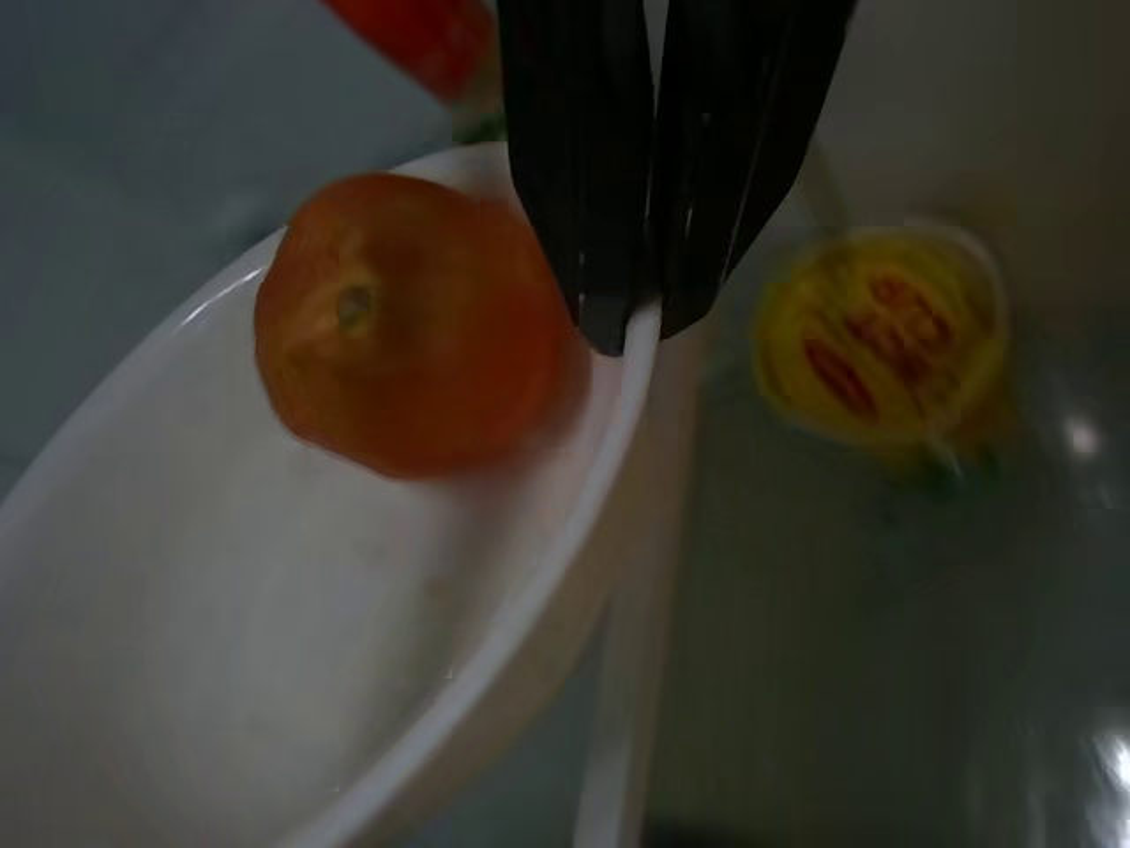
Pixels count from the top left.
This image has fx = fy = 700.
1. Check whether the tomato near 410,325 measures more than 10 centimeters from side to side.
no
2. Give the depth of the tomato near 410,325 relative to the camera. Give it in cm.
about 11.8 centimeters
3. How far into the scene is the white bowl near 265,709, counting from the camera, in cm?
about 15.1 centimeters
